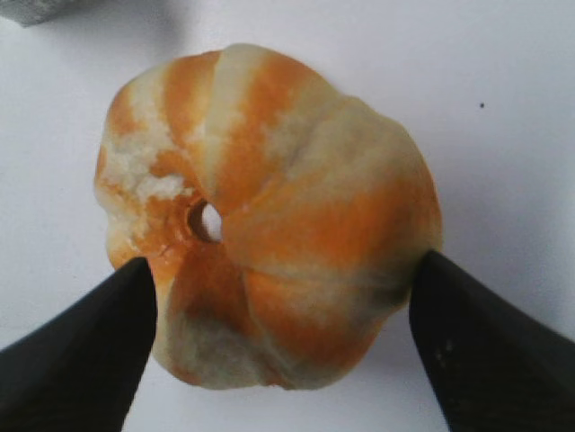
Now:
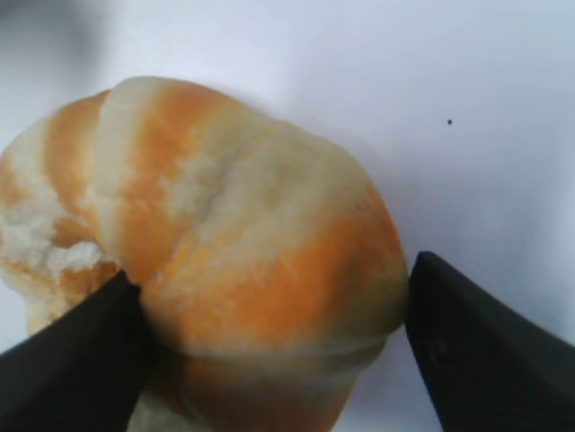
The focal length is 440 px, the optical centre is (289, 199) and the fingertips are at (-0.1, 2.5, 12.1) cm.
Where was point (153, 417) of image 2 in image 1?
[209, 335]
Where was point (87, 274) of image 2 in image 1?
[168, 203]
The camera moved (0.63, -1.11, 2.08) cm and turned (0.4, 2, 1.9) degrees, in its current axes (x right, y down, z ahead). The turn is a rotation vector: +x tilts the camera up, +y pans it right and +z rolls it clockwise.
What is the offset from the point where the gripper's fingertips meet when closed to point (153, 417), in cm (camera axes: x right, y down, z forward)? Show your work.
In image 1: (209, 335)
Lens distortion: small
With the camera's turn undone = (209, 335) rotated by (-0.4, -2, -1.9) degrees = (197, 342)
Disparity in y = 342 − 417 = -75 px
Pixels from centre = 342 − 199 = 143 px
Depth = (focal length × move down − pixels from centre × move ahead) ÷ disparity = (440 × (-1.11) − 143 × 2.08) ÷ (-75) = (-488.4 − 297.44) ÷ (-75) = -785.84 ÷ (-75) = 10.5 cm
Right of the camera = (x − centre x) × depth ÷ focal length = (153 − 289) × 10.5 ÷ 440 = -3.2 cm
Down from the camera = (y − centre y) × depth ÷ focal length = (417 − 199) × 10.5 ÷ 440 = 5.2 cm
Offset = (right, down, depth) − fingertips = (-3.2, 5.2, 10.5) − (-0.1, 2.5, 12.1) = (-3.1, 2.7, -1.6) cm
Would the fingertips close on that exact spot? maybe
